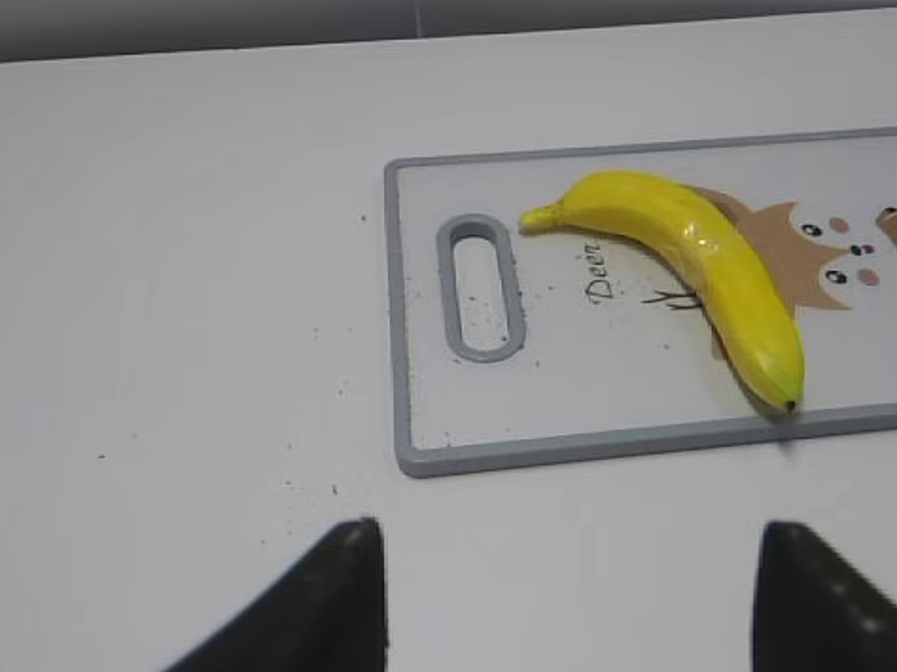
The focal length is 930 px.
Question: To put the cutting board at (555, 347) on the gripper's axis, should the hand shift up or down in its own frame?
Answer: down

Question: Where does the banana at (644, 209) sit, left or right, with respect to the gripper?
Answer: right

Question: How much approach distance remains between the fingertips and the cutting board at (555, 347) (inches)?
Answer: 12.6 in

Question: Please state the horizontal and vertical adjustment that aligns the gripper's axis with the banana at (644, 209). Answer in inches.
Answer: 1.8 in right / 1.5 in down

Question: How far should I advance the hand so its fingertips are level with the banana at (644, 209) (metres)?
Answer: 0.373 m

